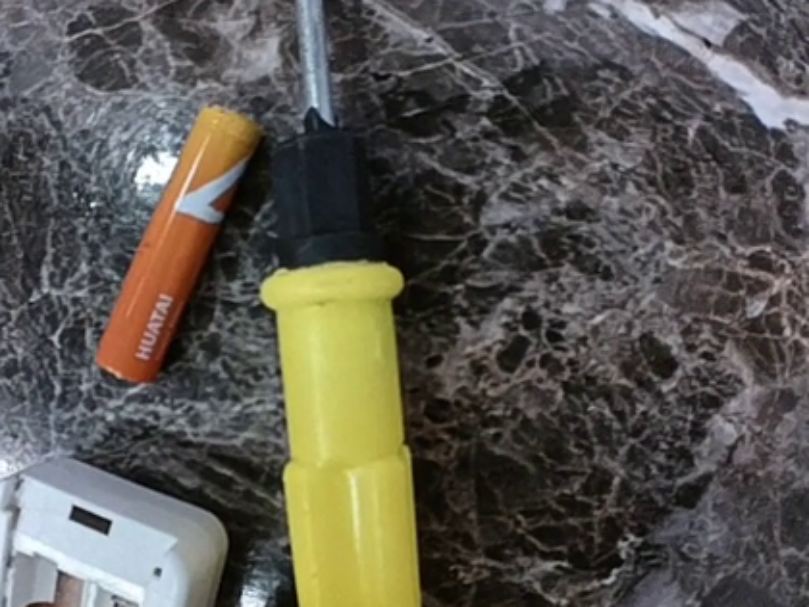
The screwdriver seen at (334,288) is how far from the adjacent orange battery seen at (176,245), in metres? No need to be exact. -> Roughly 0.03 metres.
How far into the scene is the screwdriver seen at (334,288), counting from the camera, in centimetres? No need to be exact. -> The camera is 8 centimetres from the screwdriver seen at (334,288).
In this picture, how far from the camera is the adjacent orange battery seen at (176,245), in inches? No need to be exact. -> The depth is 4 inches.
